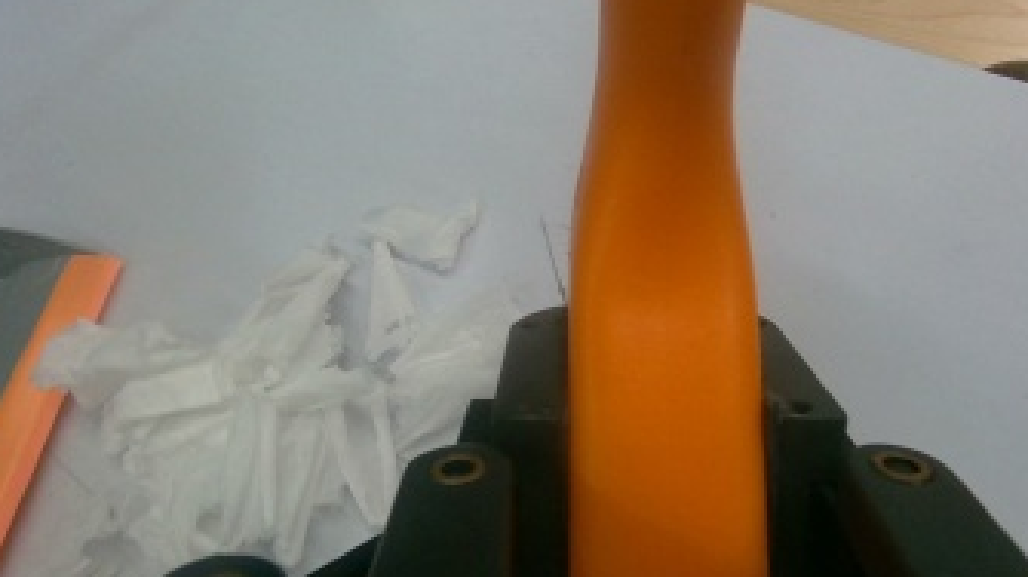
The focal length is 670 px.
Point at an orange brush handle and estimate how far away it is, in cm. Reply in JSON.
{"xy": [667, 458], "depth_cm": 7.5}
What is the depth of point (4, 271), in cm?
25.7
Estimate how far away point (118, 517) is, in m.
0.202
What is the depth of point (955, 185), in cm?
22.5
